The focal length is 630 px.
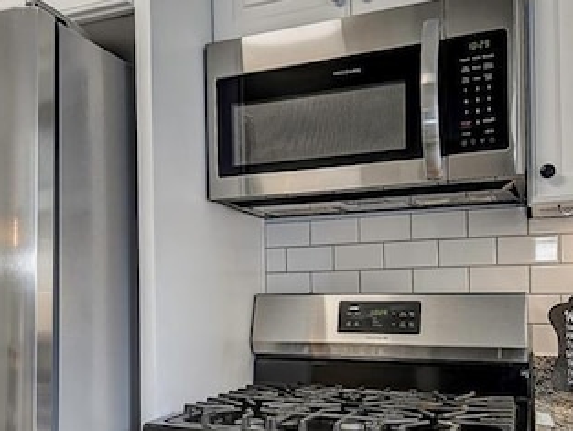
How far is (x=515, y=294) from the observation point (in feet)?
5.64

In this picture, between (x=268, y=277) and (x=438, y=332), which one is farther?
(x=268, y=277)

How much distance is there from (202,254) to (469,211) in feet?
2.58

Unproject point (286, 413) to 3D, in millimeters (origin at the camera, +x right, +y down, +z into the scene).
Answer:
(0, 450, 1386)

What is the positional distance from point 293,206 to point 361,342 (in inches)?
17.4

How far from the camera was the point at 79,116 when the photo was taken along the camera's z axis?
141 cm

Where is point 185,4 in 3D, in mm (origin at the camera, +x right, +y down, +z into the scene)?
(-265, -547, 1703)

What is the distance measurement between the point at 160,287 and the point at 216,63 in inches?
25.4

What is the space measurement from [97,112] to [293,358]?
90 cm

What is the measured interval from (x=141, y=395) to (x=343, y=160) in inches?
29.7

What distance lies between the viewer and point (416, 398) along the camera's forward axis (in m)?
1.59

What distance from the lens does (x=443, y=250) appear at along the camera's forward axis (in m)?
1.86

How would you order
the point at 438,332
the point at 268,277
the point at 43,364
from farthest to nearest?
the point at 268,277 > the point at 438,332 > the point at 43,364

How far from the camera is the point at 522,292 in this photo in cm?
175

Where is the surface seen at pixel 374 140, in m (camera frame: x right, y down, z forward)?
(0.22, -0.18, 1.57)

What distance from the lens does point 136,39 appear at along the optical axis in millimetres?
1580

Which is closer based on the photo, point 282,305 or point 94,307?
point 94,307

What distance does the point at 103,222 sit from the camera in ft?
4.80

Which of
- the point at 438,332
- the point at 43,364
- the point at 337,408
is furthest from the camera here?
the point at 438,332

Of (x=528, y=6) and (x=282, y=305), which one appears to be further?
(x=282, y=305)

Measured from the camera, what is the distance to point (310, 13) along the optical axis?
1718mm

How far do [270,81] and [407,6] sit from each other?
385 mm

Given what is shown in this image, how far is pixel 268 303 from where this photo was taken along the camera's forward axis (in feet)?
6.35
